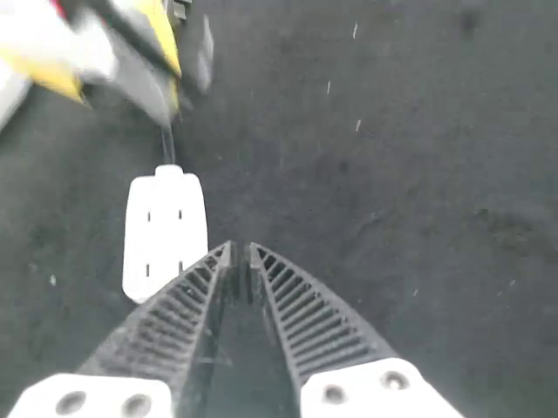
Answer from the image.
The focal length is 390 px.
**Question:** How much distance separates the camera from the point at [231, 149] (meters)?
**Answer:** ~0.183 m.

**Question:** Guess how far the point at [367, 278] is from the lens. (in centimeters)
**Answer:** ~16.7 cm.

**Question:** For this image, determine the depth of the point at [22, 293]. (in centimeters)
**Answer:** ~15.9 cm.

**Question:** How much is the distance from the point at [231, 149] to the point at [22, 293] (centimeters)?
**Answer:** ~10.4 cm.

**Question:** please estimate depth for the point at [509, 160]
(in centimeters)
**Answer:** ~18.7 cm.

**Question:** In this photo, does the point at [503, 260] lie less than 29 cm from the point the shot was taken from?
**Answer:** Yes.

